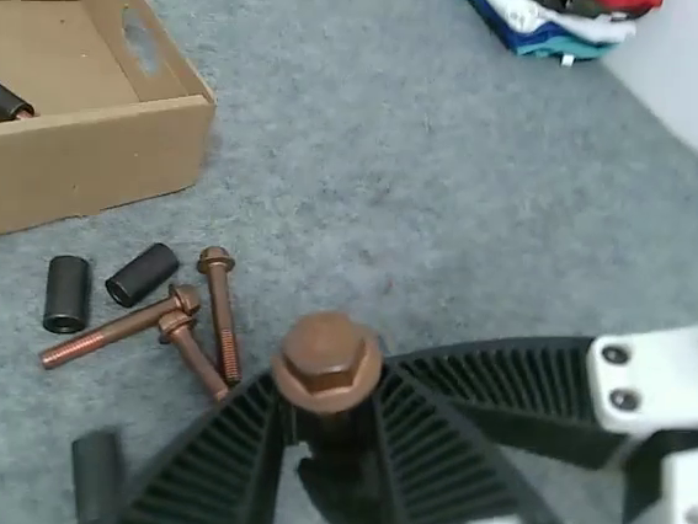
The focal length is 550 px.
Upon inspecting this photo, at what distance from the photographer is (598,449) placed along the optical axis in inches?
4.84

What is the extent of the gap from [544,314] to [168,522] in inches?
13.56

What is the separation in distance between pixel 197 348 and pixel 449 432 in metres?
0.199

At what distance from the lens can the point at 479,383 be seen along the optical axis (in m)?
0.131

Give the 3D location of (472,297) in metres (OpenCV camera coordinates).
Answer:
(0.082, 0.023, 0.369)

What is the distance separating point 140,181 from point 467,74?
0.346 meters

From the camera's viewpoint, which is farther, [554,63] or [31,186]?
[554,63]

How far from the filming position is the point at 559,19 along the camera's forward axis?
0.571 m

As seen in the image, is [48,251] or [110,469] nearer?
[110,469]

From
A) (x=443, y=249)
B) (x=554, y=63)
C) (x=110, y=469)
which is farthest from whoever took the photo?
(x=554, y=63)

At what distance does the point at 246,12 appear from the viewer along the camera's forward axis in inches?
18.30

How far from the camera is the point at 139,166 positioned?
29.6cm

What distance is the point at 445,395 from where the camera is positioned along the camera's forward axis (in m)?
0.133

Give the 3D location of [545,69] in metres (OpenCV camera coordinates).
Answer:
(0.208, -0.203, 0.593)

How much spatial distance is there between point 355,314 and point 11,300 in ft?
0.575

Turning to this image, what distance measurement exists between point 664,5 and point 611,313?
0.382m

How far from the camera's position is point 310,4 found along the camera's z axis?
50.7 centimetres

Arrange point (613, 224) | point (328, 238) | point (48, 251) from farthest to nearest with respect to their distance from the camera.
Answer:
point (613, 224), point (328, 238), point (48, 251)

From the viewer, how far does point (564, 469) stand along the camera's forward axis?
317 mm

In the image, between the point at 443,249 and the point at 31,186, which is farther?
the point at 443,249

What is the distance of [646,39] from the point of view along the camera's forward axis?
0.612 m

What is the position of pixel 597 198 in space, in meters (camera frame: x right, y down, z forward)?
(0.218, -0.055, 0.487)

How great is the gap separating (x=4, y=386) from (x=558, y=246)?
0.371 meters
